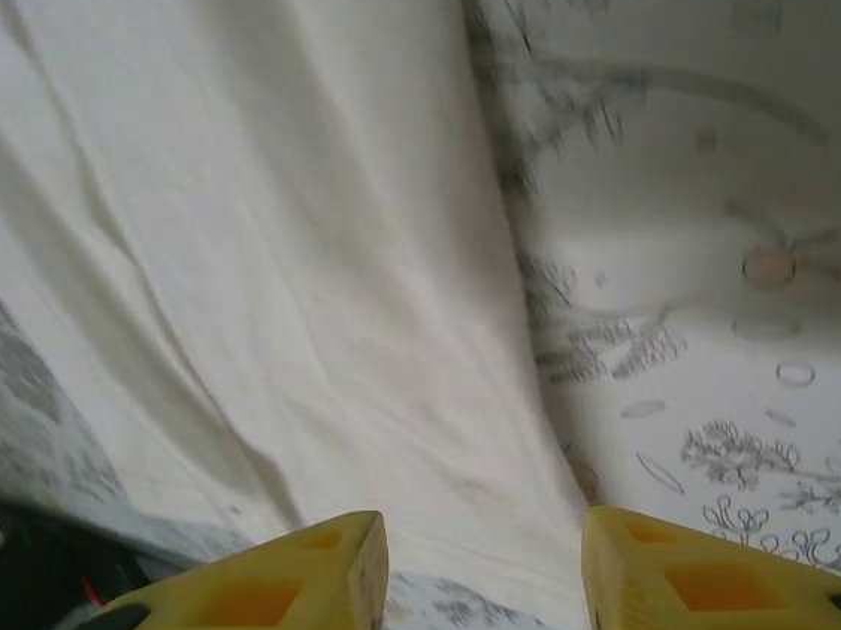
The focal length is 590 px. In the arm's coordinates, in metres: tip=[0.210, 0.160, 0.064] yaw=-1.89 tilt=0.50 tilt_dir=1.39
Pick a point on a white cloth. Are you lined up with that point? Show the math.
White cloth: at (256, 264)
Going straight down, the gripper lands at: (590, 371)
Error right in the image ~ -0.101 m
Error up in the image ~ 0.008 m
Image right, in the arm's axes = (cos(yaw), sin(yaw)) = (cos(-1.89), sin(-1.89)) = (-0.314, -0.949)
Image up, in the arm's axes = (-sin(yaw), cos(yaw)) = (0.949, -0.314)
Move = error right * image right + error up * image up = -0.101 * (-0.314, -0.949) + 0.008 * (0.949, -0.314) = (0.039, 0.093) m
Target = tip + move = (0.210, 0.160) + (0.039, 0.093) = (0.249, 0.253) m
Distance to move = sqrt(0.039**2 + 0.093**2) = 0.101 m
Lined up (within 0.02 m)? 0.101 >= 0.02, so no
